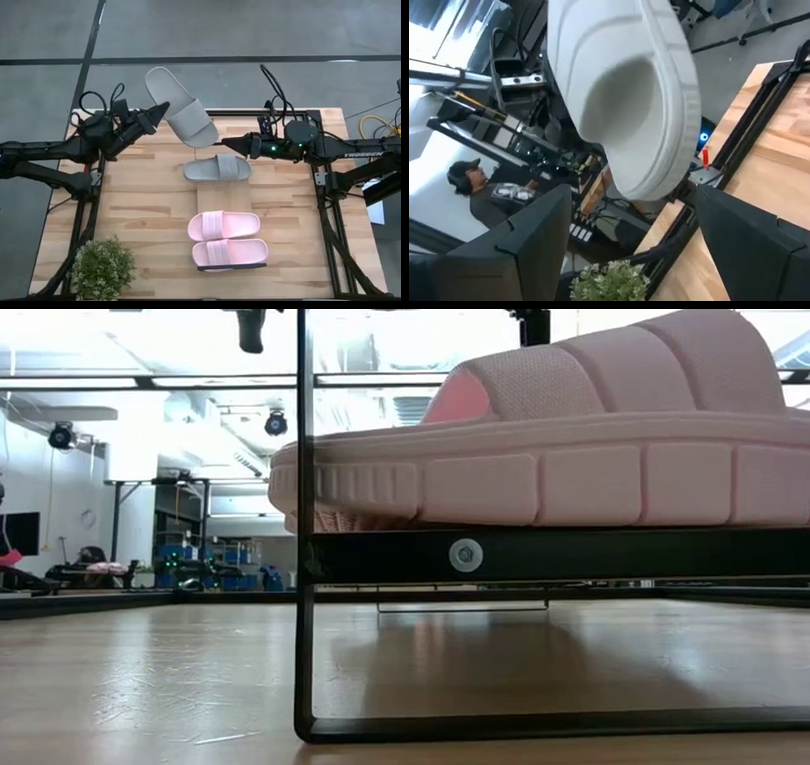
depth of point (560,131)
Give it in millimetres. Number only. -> 337
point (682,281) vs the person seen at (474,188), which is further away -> person seen at (474,188)
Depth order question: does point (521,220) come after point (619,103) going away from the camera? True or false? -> false
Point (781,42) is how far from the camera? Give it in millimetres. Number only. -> 2194
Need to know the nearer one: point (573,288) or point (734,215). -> point (734,215)
